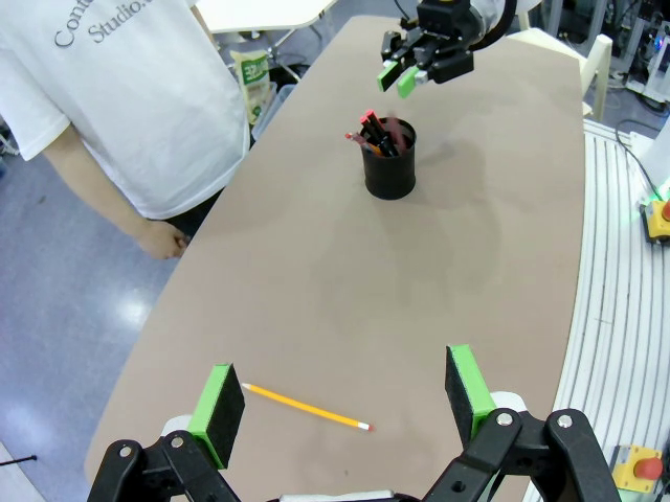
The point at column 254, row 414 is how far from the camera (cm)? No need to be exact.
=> 47 centimeters
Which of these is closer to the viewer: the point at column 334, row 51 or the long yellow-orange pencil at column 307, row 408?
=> the long yellow-orange pencil at column 307, row 408
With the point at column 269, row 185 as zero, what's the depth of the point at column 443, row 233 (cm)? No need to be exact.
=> -9 centimeters
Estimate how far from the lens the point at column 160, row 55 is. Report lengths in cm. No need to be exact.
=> 57 centimeters
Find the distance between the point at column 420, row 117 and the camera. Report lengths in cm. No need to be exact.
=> 67 centimeters
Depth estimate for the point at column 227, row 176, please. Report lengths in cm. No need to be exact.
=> 82 centimeters
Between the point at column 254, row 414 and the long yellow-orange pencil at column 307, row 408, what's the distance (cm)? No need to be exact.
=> 7 centimeters
